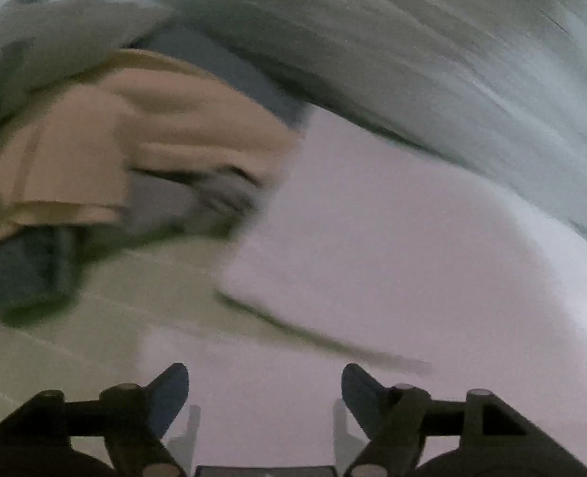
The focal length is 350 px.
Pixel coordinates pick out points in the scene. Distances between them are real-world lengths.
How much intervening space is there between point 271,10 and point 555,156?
0.40 m

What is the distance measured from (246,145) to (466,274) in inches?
8.27

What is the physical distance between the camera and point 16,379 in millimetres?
160

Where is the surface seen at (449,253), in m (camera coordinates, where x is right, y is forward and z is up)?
(0.130, 0.277, -0.010)

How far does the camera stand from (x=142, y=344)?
0.640 ft

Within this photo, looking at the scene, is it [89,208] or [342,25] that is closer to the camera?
[89,208]

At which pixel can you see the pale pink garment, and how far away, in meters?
[407, 251], 0.269 meters

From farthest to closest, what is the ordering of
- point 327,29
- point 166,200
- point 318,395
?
point 327,29
point 166,200
point 318,395

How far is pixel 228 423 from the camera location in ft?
0.53

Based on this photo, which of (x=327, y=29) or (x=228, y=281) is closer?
(x=228, y=281)

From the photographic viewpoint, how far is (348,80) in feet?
1.30

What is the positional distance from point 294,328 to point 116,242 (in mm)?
152

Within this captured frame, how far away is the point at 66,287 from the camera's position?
0.21 meters

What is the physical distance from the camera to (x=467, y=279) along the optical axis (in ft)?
0.85

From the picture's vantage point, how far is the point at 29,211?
19.4 cm

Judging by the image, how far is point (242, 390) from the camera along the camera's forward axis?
0.570ft

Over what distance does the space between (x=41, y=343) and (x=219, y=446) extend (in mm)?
137

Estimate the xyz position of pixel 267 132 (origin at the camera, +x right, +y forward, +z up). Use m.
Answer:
(-0.022, 0.315, 0.097)
